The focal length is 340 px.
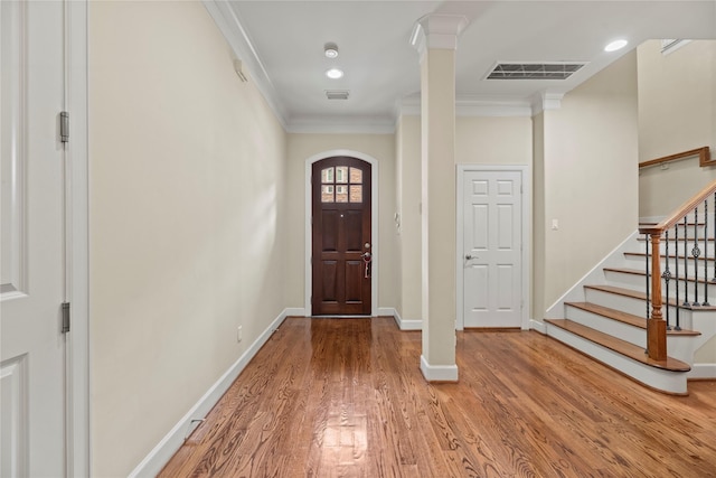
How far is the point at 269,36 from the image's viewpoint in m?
2.84

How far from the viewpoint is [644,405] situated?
2.33 m

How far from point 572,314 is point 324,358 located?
9.53 feet

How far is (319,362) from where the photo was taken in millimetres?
3174

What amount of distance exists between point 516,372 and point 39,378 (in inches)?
121

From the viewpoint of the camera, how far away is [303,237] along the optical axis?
4980mm

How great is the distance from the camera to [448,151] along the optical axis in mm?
2752

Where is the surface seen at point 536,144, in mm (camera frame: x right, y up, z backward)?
(2221, 1170, -4223)

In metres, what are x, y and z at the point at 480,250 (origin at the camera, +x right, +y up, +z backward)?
(1.54, -0.14, -4.27)

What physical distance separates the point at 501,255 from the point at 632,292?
4.38 ft

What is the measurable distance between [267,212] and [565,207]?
3.54m

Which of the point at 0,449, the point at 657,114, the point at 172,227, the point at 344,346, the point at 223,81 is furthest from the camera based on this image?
the point at 657,114

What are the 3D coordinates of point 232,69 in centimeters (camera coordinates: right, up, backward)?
(-98, 132, -264)

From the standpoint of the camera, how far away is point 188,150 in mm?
1979

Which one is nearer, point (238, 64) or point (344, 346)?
point (238, 64)

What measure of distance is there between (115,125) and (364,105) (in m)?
3.47

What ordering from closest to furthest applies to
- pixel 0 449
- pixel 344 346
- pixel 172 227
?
1. pixel 0 449
2. pixel 172 227
3. pixel 344 346

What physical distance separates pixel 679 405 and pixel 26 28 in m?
3.89

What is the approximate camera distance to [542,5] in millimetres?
2502

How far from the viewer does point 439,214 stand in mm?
2766

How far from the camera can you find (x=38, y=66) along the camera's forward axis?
106cm

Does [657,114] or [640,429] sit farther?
[657,114]

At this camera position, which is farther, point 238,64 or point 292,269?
point 292,269
